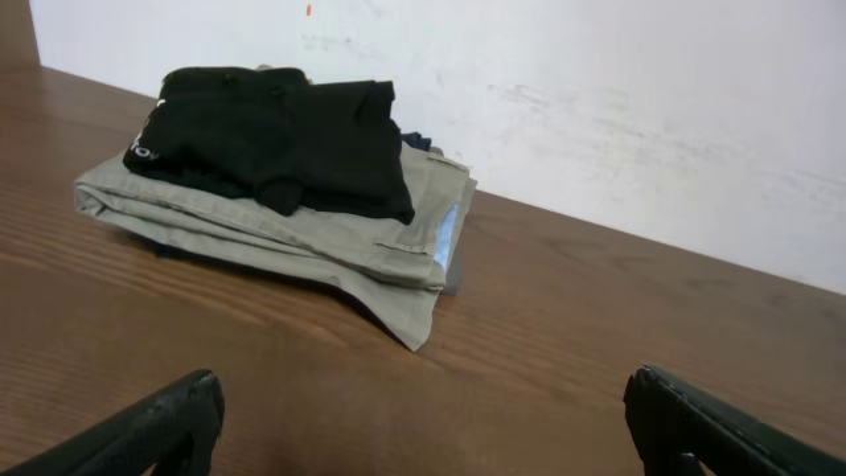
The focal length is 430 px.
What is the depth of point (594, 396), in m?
0.337
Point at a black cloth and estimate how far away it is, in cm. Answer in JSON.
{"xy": [257, 134], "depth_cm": 32.2}
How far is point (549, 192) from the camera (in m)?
0.600
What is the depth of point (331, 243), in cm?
31.4
